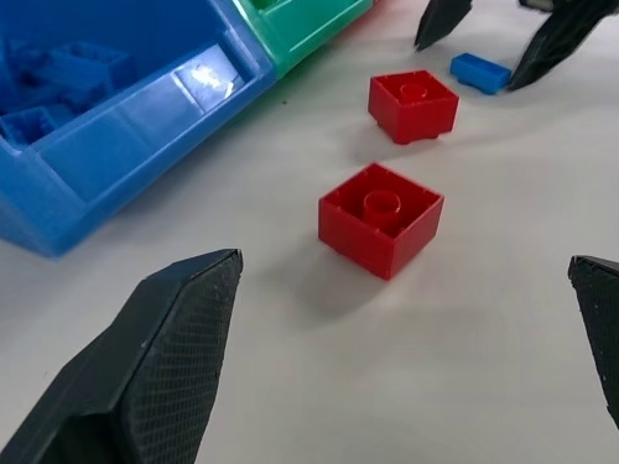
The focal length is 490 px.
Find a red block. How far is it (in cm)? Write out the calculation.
Position in the image: (380, 218)
Opposite edges: (334, 190), (425, 245)
Apparent size = √((425 − 334)² + (245 − 190)²) = 106 px
Real size ≈ 3.8 cm
Depth = focal length × real size ÷ apparent size = 490 × 3.8 ÷ 106 = 17.6 cm
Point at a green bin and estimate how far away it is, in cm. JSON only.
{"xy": [306, 1], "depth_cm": 24.7}
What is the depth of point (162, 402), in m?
0.07
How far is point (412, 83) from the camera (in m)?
0.25
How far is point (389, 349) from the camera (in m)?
0.15
